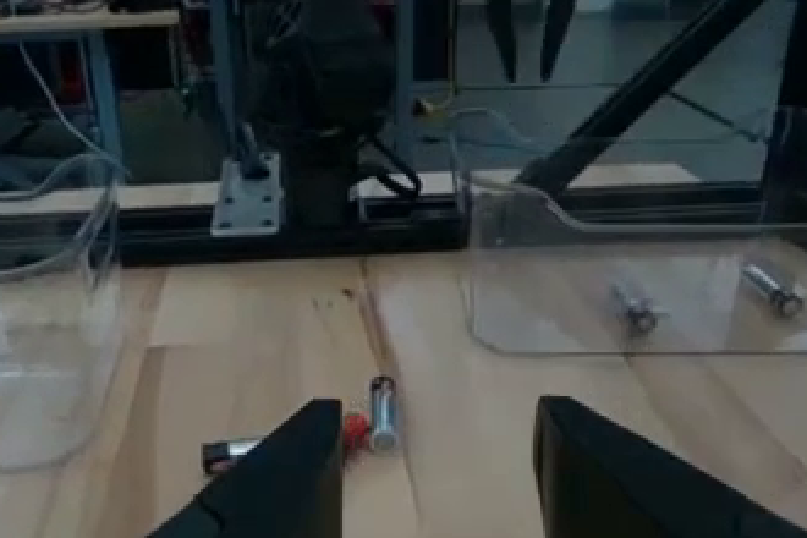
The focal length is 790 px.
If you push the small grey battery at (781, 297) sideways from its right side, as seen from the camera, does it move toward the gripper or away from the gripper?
toward the gripper

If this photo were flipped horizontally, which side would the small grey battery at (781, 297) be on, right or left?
left

